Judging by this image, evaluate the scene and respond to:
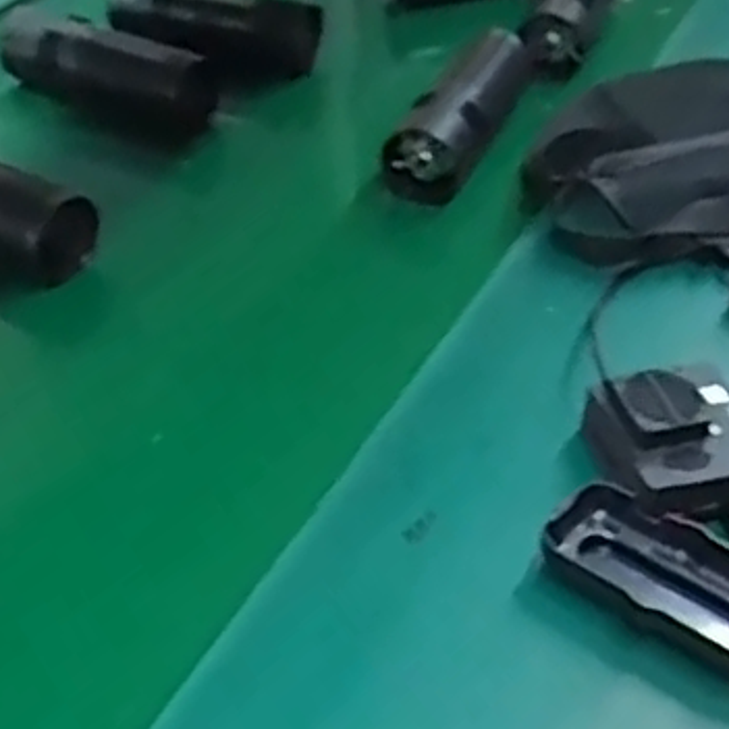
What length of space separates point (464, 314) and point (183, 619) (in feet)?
0.87

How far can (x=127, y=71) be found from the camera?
0.87 meters

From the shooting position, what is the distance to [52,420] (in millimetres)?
782

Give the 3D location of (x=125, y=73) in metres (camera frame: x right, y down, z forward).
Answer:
(-0.176, -0.214, 0.875)

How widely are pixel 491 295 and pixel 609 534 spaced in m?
0.21

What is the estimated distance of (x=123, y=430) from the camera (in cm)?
77.6

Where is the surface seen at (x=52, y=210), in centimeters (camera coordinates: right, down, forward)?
(-18.8, -9.3, 72.1)

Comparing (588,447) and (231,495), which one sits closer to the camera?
(588,447)

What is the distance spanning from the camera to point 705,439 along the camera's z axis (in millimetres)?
592

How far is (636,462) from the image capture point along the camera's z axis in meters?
0.58

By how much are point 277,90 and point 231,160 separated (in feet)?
0.30

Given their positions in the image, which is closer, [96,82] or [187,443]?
[187,443]

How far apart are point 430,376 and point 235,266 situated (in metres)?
0.20

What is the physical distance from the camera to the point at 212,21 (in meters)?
0.96

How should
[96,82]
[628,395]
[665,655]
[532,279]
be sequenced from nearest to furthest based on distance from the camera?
[665,655] < [628,395] < [532,279] < [96,82]

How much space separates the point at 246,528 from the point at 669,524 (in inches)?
11.51

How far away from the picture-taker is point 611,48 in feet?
3.63

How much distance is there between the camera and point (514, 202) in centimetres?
81.3

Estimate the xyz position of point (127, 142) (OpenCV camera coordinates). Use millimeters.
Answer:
(-172, -161, 864)

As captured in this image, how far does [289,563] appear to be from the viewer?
0.57 metres

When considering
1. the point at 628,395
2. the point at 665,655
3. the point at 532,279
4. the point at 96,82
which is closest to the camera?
the point at 665,655

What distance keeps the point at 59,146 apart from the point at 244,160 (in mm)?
134
